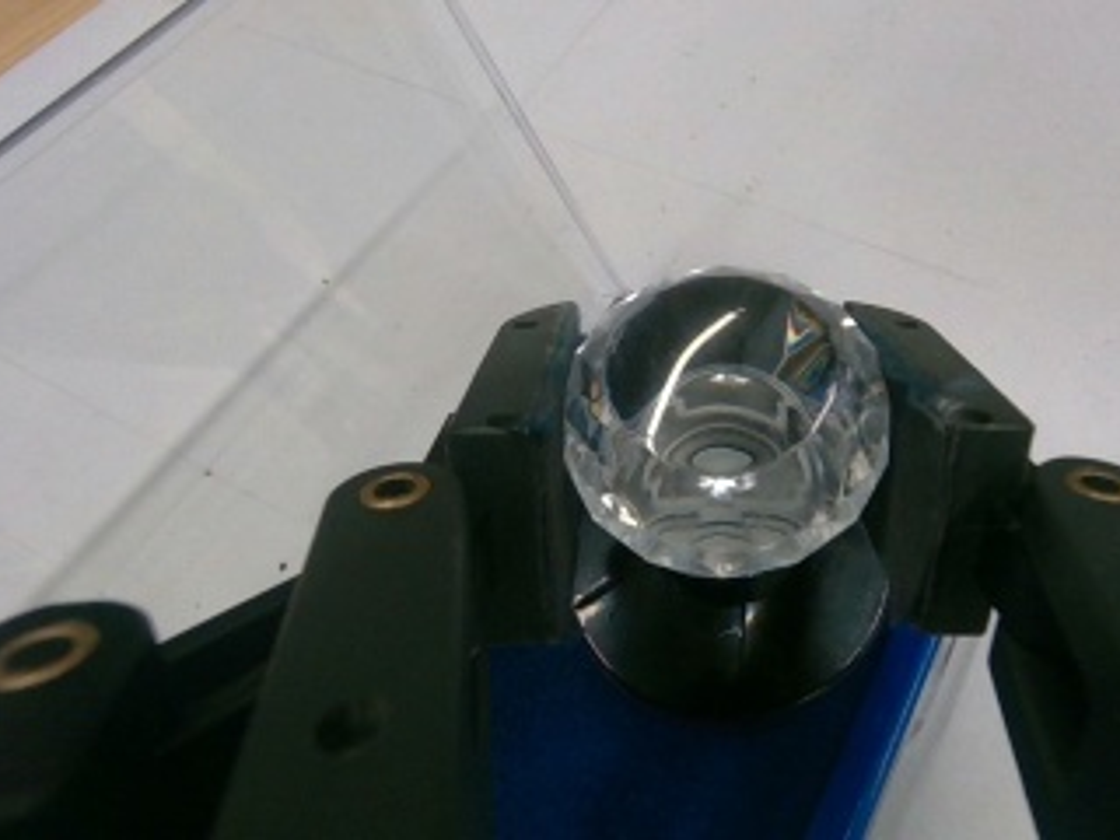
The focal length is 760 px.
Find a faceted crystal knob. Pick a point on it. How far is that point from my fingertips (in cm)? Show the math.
Where the fingertips would meet: at (706, 388), depth ≈ 10.8 cm
Faceted crystal knob: at (761, 488), depth ≈ 8.0 cm
Forward = object depth - fingertip depth = 8.0 - 10.8 = -2.8 cm
Right of the fingertips ≈ 0.4 cm
Down from the fingertips ≈ 1.2 cm
Straight-line distance = √(forward² + right² + down²) = √((-2.8)² + 0.4² + 1.2²) = 3.1 cm
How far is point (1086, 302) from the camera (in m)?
0.17
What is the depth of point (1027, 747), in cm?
7.2
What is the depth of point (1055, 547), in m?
0.07
